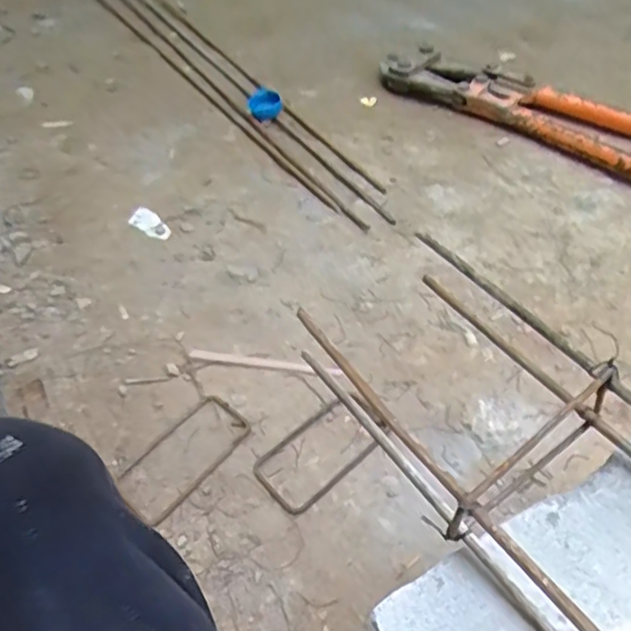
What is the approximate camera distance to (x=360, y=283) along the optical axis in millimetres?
826

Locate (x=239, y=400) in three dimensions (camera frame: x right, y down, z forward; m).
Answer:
(-0.085, 0.096, 0.728)

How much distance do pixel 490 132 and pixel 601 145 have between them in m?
0.16

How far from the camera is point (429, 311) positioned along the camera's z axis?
79.1 cm

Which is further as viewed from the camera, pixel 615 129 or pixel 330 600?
pixel 615 129

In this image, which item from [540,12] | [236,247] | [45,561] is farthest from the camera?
[540,12]

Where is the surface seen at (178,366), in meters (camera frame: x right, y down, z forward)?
(-0.160, 0.059, 0.756)

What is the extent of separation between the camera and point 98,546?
261 millimetres

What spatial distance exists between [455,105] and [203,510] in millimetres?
737

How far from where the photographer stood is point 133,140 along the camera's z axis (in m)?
1.07

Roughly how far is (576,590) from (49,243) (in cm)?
83.0

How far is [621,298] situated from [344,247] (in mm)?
348

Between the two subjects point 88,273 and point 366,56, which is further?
point 366,56

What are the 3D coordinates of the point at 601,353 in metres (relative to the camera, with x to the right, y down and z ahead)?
(0.330, 0.043, 0.746)

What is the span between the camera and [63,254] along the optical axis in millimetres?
928

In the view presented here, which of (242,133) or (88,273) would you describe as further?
(242,133)

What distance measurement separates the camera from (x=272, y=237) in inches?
34.99

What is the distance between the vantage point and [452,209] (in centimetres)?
89.6

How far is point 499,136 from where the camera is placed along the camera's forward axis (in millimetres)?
986

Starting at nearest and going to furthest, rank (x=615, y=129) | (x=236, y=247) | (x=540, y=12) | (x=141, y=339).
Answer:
(x=141, y=339)
(x=236, y=247)
(x=615, y=129)
(x=540, y=12)

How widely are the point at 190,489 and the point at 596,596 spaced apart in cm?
40.9

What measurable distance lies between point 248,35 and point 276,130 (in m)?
0.30

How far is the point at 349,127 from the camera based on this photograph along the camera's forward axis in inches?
42.02
